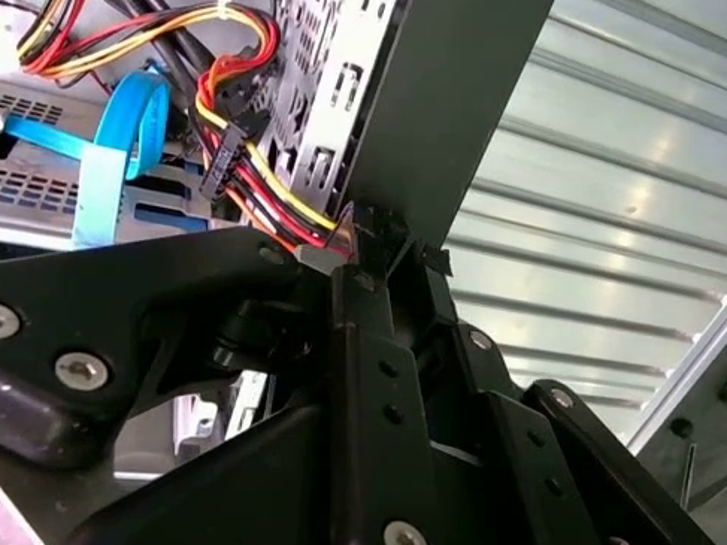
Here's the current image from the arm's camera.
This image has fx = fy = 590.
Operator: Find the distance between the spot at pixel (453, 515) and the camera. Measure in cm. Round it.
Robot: Somewhere near 8 cm.
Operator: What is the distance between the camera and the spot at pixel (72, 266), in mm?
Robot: About 83 mm.
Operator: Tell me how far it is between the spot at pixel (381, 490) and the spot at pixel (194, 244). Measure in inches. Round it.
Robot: It comes to 2 in.
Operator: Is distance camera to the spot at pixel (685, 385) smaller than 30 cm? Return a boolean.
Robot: False
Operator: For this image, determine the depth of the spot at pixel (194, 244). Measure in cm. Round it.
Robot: 10 cm or so.
